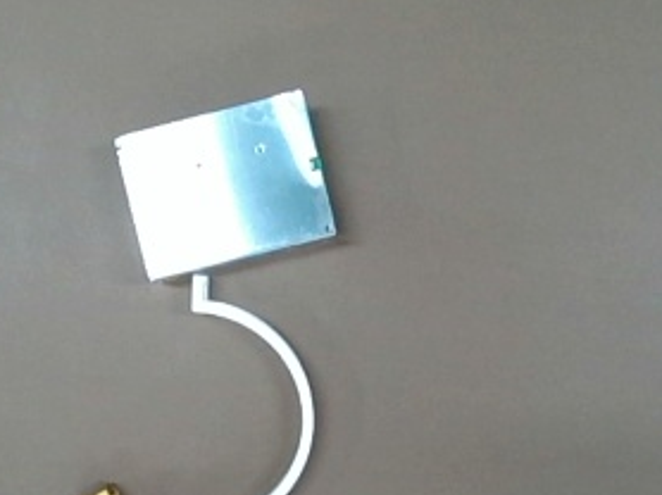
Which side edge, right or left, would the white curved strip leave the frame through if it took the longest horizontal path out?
Right
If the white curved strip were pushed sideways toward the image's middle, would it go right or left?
Right
